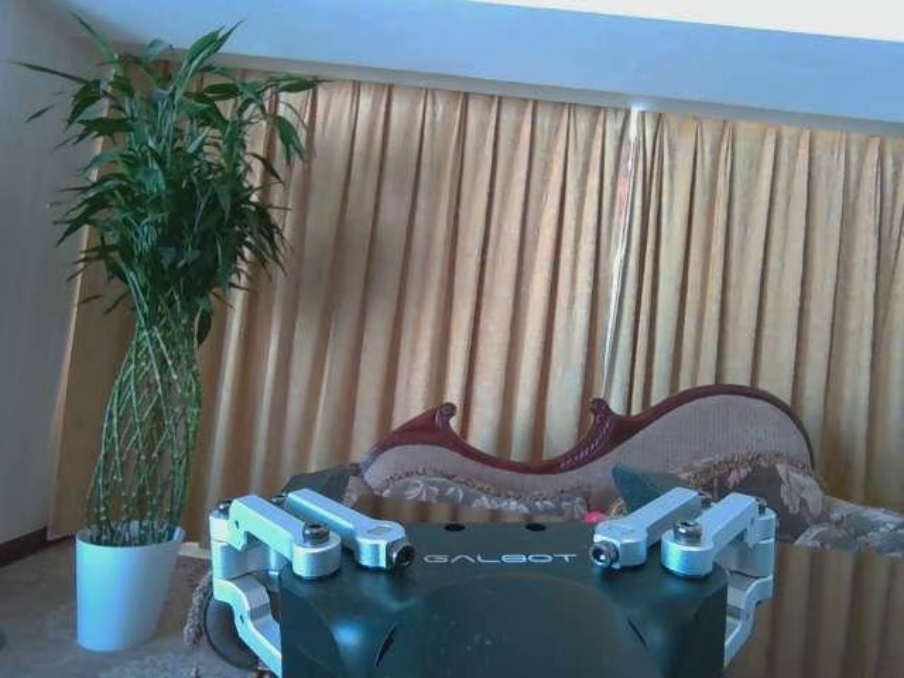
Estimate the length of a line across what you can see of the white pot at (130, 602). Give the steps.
Real size ~ 33.7 cm
Edges: (130, 547), (130, 646)
Size in pixels = 646 - 547 = 99 px
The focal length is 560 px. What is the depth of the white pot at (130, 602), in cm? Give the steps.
Depth = focal length * real size / size in pixels = 560 * 33.7 / 99 = 190.6 cm
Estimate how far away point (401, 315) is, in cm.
265.0
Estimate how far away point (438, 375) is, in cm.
261.6
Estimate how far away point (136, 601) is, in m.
1.823
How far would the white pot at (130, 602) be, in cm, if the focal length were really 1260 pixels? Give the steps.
Depth = focal length * real size / size in pixels = 1260 * 33.7 / 99 = 428.9 cm
